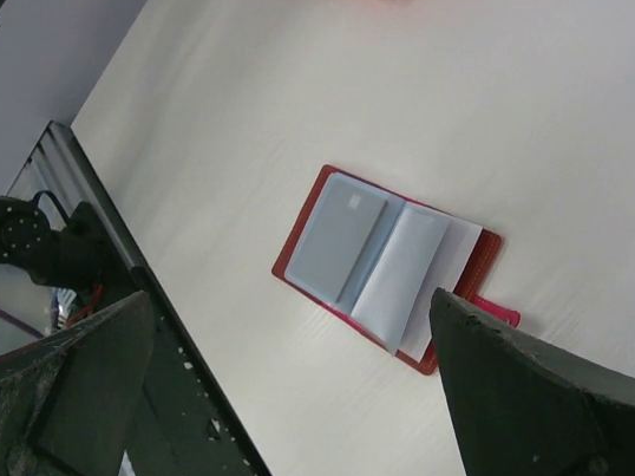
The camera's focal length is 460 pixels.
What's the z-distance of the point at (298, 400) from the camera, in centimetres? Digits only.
36.0

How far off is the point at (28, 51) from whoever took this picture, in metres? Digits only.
0.631

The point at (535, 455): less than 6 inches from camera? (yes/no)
Yes.

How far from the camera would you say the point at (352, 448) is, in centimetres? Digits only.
32.7

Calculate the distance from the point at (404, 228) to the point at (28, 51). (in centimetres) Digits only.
60.9

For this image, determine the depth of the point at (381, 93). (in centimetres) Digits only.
38.2

